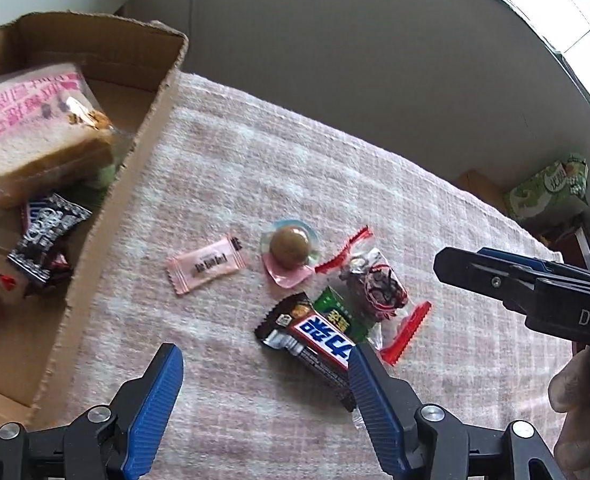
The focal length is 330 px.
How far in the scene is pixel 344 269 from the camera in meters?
0.216

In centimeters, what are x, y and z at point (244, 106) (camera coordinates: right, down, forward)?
(-4.0, -11.2, 25.9)

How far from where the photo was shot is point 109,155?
0.531 feet

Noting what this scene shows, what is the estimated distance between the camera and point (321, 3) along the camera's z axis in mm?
497

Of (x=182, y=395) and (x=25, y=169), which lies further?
(x=182, y=395)

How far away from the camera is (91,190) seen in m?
0.175

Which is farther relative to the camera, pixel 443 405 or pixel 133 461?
pixel 443 405

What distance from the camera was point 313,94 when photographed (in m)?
0.701

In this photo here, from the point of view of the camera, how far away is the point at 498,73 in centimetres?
56.0

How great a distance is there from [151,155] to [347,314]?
0.175 m

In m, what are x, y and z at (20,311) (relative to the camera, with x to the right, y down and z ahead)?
(-0.153, 0.037, 0.133)

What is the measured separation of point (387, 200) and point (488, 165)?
75.6 centimetres

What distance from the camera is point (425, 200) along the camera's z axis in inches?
12.14

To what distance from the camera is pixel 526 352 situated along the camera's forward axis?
11.87 inches

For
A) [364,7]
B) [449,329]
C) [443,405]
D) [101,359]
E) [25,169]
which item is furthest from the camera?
[364,7]

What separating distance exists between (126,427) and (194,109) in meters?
0.237

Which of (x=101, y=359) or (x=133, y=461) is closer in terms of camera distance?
(x=133, y=461)

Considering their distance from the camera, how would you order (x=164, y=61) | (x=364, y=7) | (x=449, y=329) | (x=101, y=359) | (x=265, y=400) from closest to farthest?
(x=101, y=359)
(x=265, y=400)
(x=164, y=61)
(x=449, y=329)
(x=364, y=7)

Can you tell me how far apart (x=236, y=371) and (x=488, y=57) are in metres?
0.741

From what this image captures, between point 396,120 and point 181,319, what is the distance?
73.1 centimetres

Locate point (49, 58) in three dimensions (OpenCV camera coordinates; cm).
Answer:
(-19.9, -15.9, 18.6)

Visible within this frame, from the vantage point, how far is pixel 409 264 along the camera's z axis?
0.267m

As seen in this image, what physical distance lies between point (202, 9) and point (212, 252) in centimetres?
57.1
